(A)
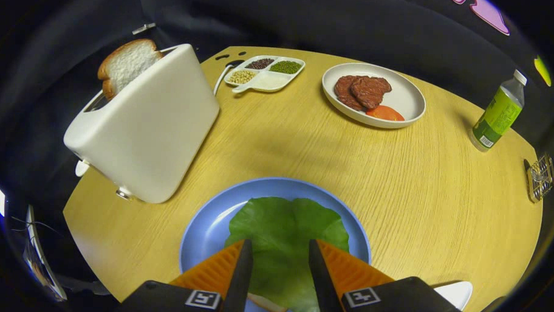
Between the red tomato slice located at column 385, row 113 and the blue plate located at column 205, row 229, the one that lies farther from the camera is the red tomato slice.
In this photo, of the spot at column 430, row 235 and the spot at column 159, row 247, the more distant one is the spot at column 159, row 247.
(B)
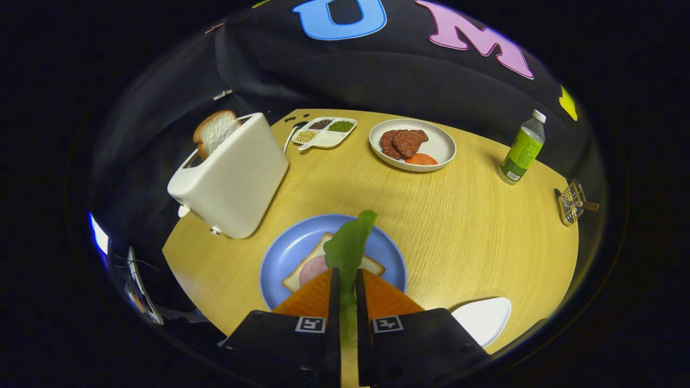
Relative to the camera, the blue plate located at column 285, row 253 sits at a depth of 24 centimeters.
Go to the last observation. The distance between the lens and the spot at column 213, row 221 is 22 centimeters.
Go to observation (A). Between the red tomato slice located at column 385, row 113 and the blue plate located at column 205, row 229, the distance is 33 centimeters.
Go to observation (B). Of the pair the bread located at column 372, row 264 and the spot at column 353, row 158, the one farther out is the spot at column 353, row 158.
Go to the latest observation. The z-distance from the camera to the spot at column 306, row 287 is 11 centimeters.
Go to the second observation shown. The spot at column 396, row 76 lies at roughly 40 centimeters from the camera.
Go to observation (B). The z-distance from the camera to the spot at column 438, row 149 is 36 centimeters.
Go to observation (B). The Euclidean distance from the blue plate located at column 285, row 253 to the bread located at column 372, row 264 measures 13 centimeters.
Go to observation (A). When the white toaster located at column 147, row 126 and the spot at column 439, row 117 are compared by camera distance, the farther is the spot at column 439, row 117.
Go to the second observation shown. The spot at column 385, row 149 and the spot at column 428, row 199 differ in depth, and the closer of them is the spot at column 428, row 199.
